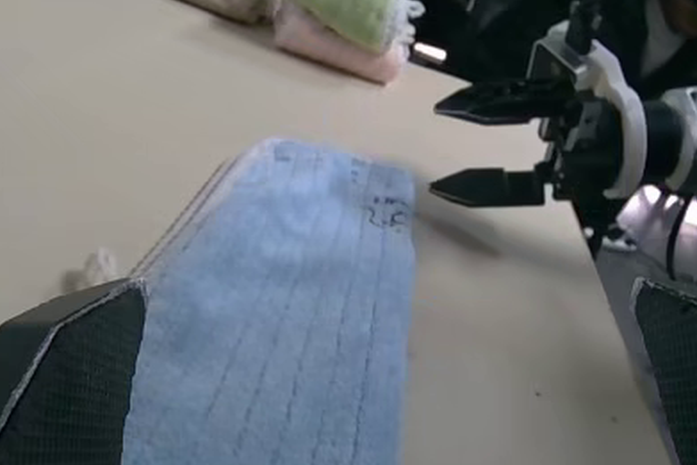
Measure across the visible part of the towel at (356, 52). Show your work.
True size: about 13.2 cm
Endpoints: (274, 21), (401, 69)
Size in the image = sqrt((401 - 274)^2 + (69 - 21)^2) = 136 px
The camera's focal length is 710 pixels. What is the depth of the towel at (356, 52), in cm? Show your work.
Distance = focal length * true size / size in the image = 710 * 13.2 / 136 = 68.9 cm
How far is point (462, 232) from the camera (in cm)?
43.3
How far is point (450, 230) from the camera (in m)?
0.429
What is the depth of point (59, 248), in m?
0.276
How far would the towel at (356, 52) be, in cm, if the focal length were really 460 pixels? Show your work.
Distance = focal length * true size / size in the image = 460 * 13.2 / 136 = 44.6 cm
